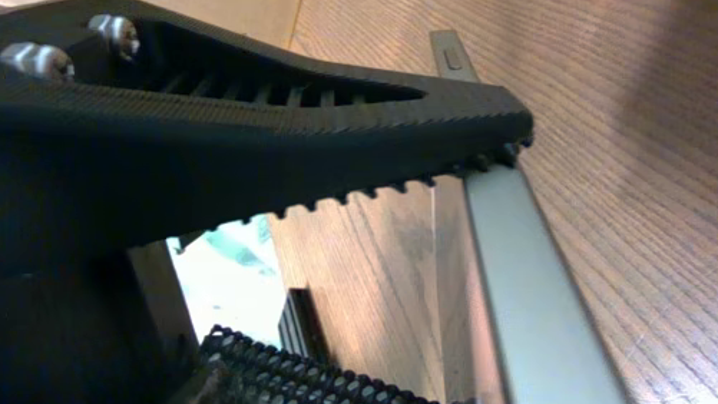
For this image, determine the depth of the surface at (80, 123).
Maybe 4.2cm.
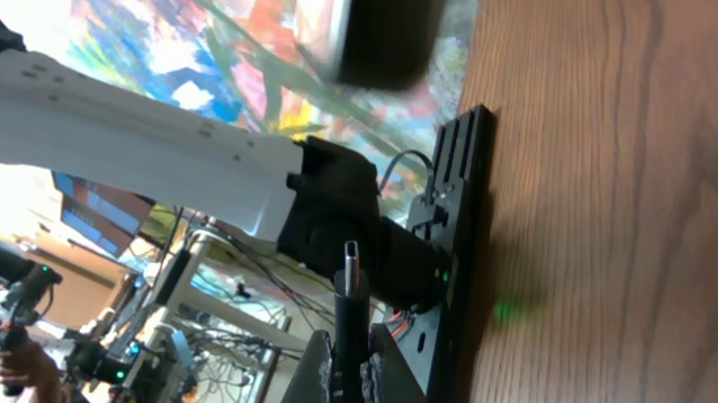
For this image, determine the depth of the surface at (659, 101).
Maybe 30.6cm.
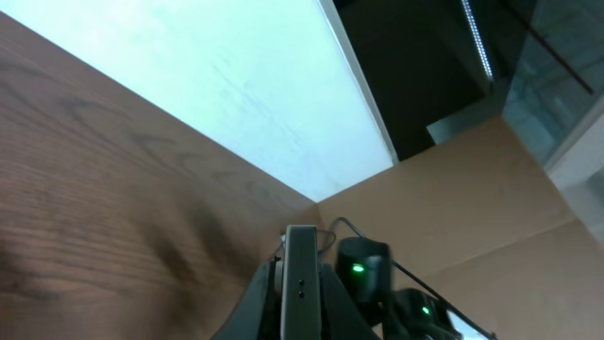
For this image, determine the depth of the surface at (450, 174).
Maybe 111.6cm.
